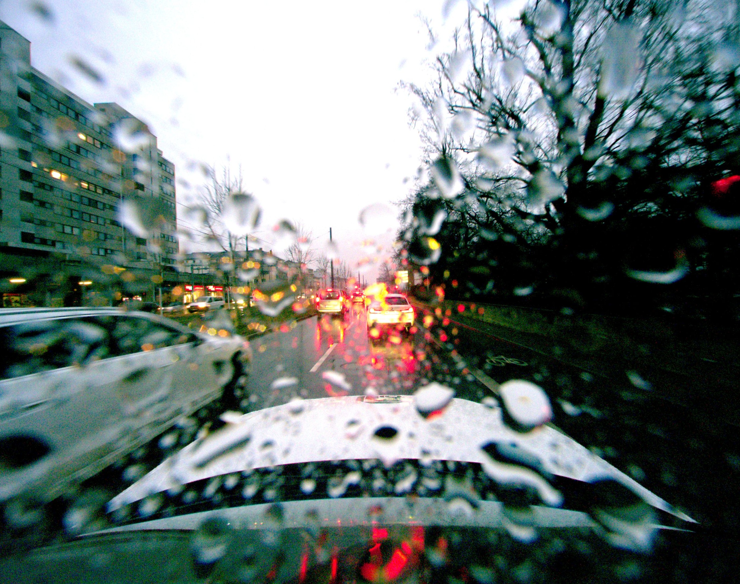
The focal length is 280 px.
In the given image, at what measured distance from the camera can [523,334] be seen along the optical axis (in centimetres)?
882

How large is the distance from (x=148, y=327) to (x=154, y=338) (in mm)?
231

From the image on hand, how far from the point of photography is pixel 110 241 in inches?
2029

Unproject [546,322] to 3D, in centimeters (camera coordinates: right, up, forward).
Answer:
(477, -88, 773)

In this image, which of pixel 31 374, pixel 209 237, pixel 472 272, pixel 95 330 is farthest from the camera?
pixel 472 272

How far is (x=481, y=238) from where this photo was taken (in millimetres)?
14850

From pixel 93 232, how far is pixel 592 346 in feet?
229

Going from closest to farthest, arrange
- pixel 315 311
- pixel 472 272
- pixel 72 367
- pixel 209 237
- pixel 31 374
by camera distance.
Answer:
pixel 31 374 < pixel 72 367 < pixel 209 237 < pixel 472 272 < pixel 315 311

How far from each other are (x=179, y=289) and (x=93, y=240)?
15.0 m

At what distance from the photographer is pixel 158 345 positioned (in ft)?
9.14

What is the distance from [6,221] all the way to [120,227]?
18962mm

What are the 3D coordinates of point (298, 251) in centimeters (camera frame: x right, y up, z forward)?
(-595, 301, 2143)

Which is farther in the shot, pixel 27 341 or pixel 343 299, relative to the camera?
pixel 343 299

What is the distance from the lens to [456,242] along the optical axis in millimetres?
23434

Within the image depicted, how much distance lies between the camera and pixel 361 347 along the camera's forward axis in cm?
991

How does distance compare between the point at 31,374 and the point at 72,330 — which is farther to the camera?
the point at 72,330

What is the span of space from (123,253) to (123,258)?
0.90 metres

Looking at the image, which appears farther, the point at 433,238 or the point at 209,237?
the point at 433,238

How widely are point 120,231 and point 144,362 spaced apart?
231 ft

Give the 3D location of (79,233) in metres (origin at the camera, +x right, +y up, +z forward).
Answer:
(-49.31, 9.44, 46.12)

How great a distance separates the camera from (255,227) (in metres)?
11.4

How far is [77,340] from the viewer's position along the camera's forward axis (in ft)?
6.92

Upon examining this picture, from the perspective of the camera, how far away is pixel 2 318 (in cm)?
179
